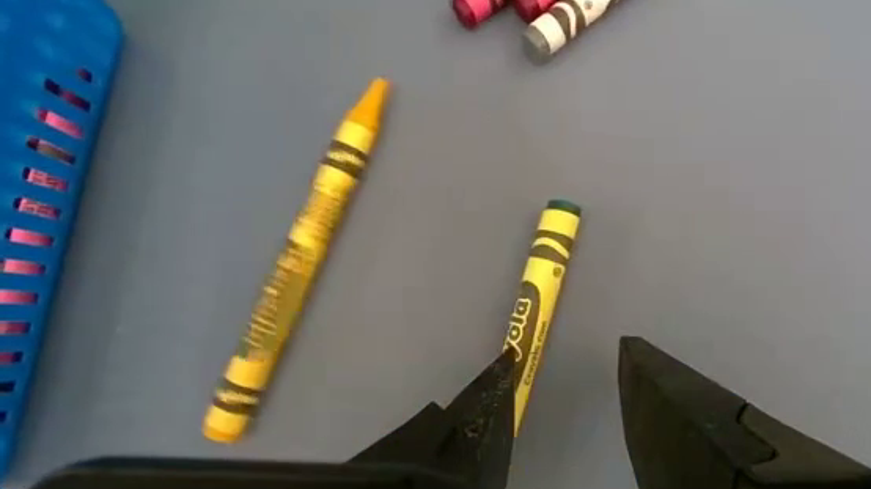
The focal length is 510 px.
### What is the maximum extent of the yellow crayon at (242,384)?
9.4 centimeters.

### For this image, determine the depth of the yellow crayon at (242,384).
11.6 centimeters.

